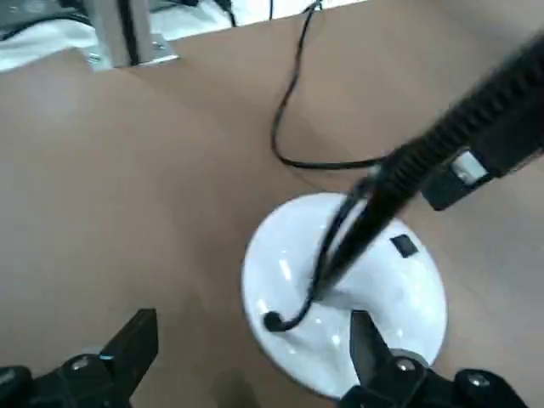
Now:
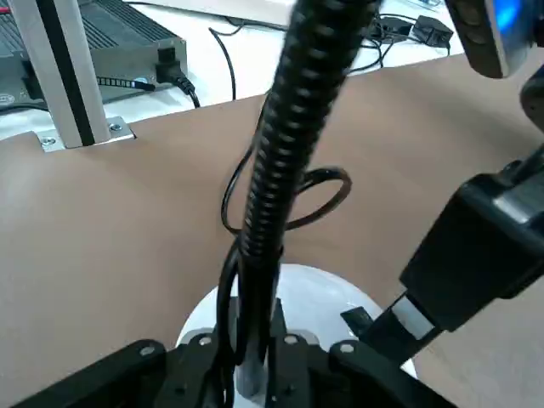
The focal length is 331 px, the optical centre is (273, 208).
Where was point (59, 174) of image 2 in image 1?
[111, 95]
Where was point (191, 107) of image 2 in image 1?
[228, 25]
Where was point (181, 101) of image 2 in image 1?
[216, 18]
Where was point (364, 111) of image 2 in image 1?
[405, 39]
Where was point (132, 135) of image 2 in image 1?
[176, 55]
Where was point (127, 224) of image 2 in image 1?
[185, 149]
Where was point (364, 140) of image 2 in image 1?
[404, 72]
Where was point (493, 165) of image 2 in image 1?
hidden
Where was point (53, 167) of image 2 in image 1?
[103, 86]
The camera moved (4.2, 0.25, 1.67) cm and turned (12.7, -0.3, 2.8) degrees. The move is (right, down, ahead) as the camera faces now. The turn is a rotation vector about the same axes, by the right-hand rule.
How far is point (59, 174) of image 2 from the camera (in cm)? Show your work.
In image 1: (111, 95)
Lens distortion: small
Corrected for the turn = (111, 95) rotated by (-12.7, 0.3, -2.8) degrees = (117, 180)
Parallax in x = 117 - 59 = 58 px
Pixels from centre = 117 - 273 = -156 px
Depth = (focal length × move right - pixels from centre × move ahead) / parallax = (331 × 4.2 - (-156) × 1.67) / 58 = (1390.2 - (-260.52)) / 58 = 1650.72 / 58 = 28.5 cm
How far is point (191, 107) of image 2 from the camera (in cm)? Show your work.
In image 1: (228, 25)
Lens distortion: small
Corrected for the turn = (228, 25) rotated by (-12.7, 0.3, -2.8) degrees = (227, 114)
Parallax in x = 227 - 191 = 36 px
Pixels from centre = 227 - 273 = -46 px
Depth = (focal length × move right - pixels from centre × move ahead) / parallax = (331 × 4.2 - (-46) × 1.67) / 36 = (1390.2 - (-76.82)) / 36 = 1467.02 / 36 = 40.8 cm
